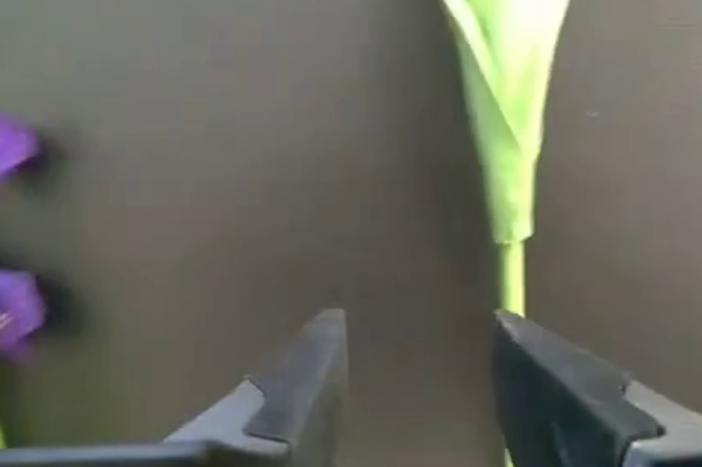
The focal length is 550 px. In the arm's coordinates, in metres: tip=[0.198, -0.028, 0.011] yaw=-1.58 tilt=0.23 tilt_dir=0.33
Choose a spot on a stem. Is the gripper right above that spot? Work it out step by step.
Stem: pixel (510, 250)
Spot straight below the gripper: (430, 301)
Offset right in the image: about 0.018 m
Offset up in the image: about 0.013 m
Image right, in the arm's axes = (cos(yaw), sin(yaw)) = (cos(-1.58), sin(-1.58)) = (-0.009, -1.000)
Image up, in the arm's axes = (-sin(yaw), cos(yaw)) = (1.000, -0.009)
Move = offset right * image right + offset up * image up = 0.018 * (-0.009, -1.000) + 0.013 * (1.000, -0.009) = (0.013, -0.018) m
Target = tip + move = (0.198, -0.028) + (0.013, -0.018) = (0.211, -0.046) m
Length of the move = sqrt(0.013^2 + (-0.018)^2) = 0.022 m
Lined up (within 0.02 m)? 0.022 >= 0.02, so no
